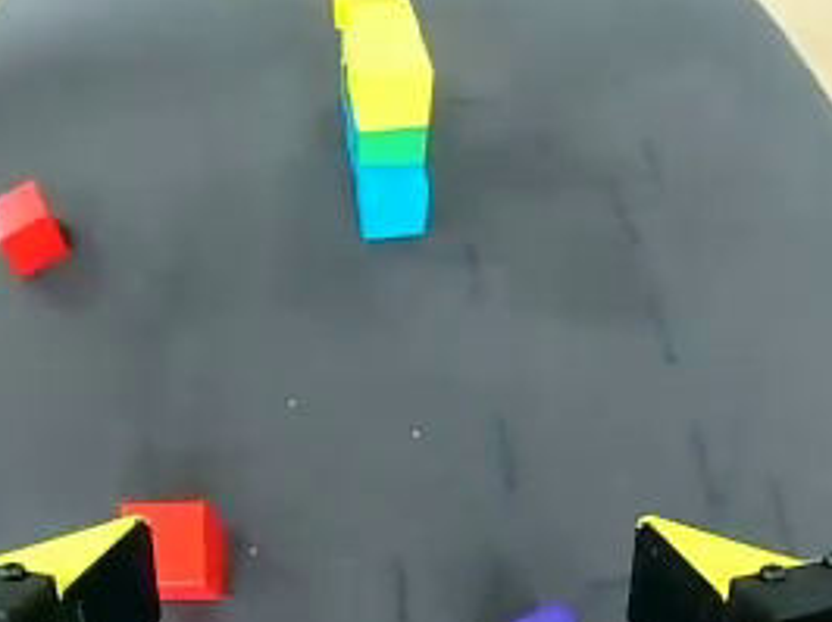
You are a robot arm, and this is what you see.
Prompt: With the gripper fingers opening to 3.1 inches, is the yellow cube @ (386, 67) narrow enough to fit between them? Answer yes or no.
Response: yes

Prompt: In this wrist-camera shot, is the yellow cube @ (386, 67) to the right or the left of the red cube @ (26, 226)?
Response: right

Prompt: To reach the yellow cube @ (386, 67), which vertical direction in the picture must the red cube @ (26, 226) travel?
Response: up

